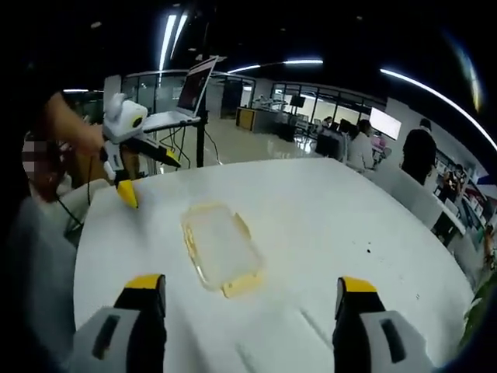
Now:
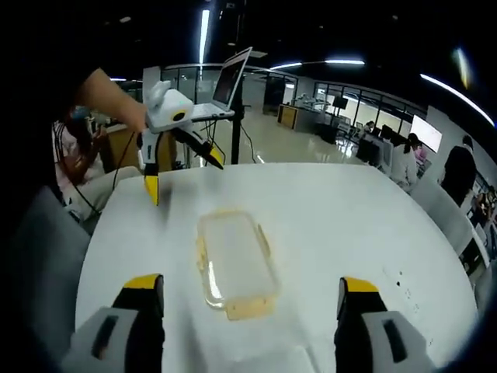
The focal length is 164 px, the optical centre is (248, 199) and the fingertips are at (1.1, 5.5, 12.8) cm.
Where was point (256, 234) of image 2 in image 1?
[234, 221]
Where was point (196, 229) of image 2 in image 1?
[181, 224]
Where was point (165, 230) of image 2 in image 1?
[149, 230]
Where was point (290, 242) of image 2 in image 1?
[266, 225]
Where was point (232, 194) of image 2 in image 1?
[208, 192]
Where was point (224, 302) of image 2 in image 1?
[219, 282]
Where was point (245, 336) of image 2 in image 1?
[245, 309]
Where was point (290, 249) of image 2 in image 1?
[267, 230]
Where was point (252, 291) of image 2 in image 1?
[241, 270]
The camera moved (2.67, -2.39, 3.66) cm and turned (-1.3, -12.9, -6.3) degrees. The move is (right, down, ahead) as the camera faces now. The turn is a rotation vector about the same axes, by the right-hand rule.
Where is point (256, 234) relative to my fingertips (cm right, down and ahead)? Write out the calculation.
Match in image 1: (234, 221)
Lens distortion: small
With the camera's turn undone = (234, 221) rotated by (1.3, 12.9, 6.3) degrees = (269, 218)
Shift in y = 218 − 234 = -16 px
Pixels from centre = 218 − 199 = 19 px
Depth = (focal length × move down − pixels from centre × move ahead) ÷ shift = (164 × (-2.39) − 19 × 3.66) ÷ (-16) = (-391.96 − 69.54) ÷ (-16) = -461.5 ÷ (-16) = 28.8 cm
Right of the camera = (x − centre x) × depth ÷ focal length = (256 − 248) × 28.8 ÷ 164 = 1.4 cm
Down from the camera = (y − centre y) × depth ÷ focal length = (234 − 199) × 28.8 ÷ 164 = 6.1 cm
Offset = (right, down, depth) − fingertips = (1.4, 6.1, 28.8) − (1.1, 5.5, 12.8) = (0.3, 0.6, 16.0) cm
Between the fingers? no
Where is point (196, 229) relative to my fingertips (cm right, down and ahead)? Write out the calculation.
Match in image 1: (181, 224)
Lens distortion: too large to triangulate
Depth by eye ≈ 28.5 cm
Right of the camera ≈ -9.5 cm
Down from the camera ≈ 5.4 cm
Offset = (right, down, depth) − fingertips = (-9.5, 5.4, 28.5) − (1.1, 5.5, 12.8) = (-10.6, -0.1, 15.7) cm
Between the fingers? no
